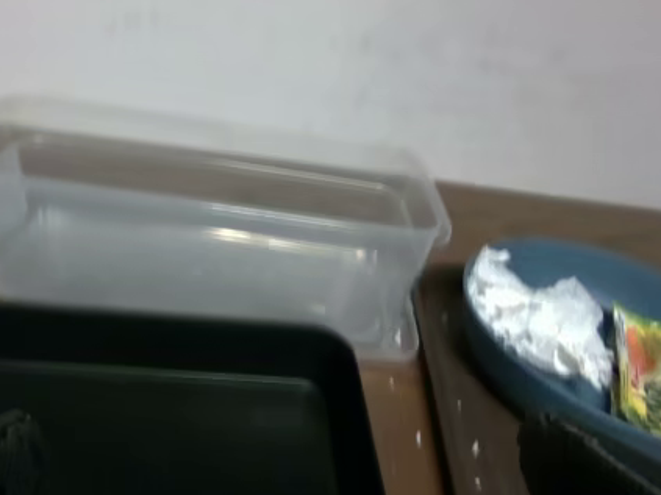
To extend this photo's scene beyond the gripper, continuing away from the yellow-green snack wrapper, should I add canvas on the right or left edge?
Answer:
Left.
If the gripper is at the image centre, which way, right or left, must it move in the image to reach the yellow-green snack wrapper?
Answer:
Right.
